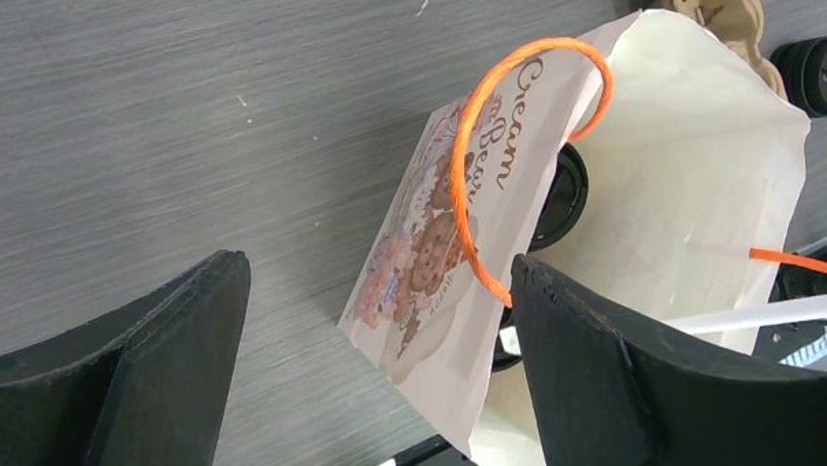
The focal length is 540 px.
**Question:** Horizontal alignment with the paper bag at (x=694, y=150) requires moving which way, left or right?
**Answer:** Right.

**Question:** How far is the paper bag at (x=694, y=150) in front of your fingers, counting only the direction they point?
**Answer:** 13.8 cm.

